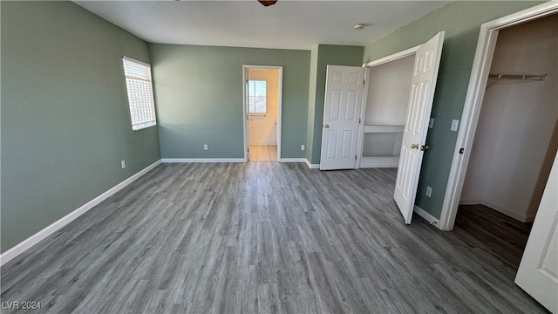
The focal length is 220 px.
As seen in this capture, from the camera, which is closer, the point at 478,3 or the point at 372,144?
the point at 478,3

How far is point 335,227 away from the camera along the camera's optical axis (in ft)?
8.46

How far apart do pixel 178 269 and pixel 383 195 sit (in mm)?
2961

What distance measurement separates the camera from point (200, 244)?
2.22 metres

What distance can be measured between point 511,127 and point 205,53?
5.08 m

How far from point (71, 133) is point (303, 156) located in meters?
4.06

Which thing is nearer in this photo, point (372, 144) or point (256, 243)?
point (256, 243)

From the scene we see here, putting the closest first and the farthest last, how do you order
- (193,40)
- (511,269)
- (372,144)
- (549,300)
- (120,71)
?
(549,300) → (511,269) → (120,71) → (193,40) → (372,144)

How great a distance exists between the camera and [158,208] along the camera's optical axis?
2.96 metres

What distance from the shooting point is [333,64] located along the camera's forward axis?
14.4ft

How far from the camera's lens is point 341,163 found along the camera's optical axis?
4707 millimetres

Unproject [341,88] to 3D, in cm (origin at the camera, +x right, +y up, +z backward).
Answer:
(121, 133, -433)

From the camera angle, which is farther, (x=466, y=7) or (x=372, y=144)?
(x=372, y=144)

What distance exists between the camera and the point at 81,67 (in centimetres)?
270

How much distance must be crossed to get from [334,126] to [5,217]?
176 inches

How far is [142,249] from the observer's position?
83.9 inches

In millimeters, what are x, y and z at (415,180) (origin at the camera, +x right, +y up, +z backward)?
(1533, -269, -2496)

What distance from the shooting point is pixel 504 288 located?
5.71 ft

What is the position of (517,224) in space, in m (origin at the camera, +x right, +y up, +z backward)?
(2.90, -0.82, -2.70)

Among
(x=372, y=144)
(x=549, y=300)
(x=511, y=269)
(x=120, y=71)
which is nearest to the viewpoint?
(x=549, y=300)

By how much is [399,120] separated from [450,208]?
298cm

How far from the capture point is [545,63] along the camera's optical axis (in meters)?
2.48

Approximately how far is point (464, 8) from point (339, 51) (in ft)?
7.62
